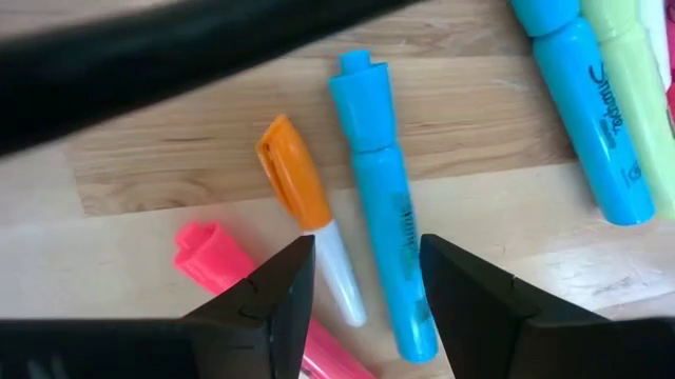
Robot, is the pink marker at [228, 267] under 0.1 metres from your finger tips?
A: No B: Yes

B

Robot, is the orange-capped marker at [306, 205] under 0.062 metres from your finger tips?
A: No B: Yes

B

how far should the hand go to the side and up or down to be in front of the cyan marker at [382, 200]

0.004 metres to the right, 0.014 metres up.

How much does the wrist need to advance for the fingertips to be even with the cyan marker at [382, 200]?

0.009 metres.

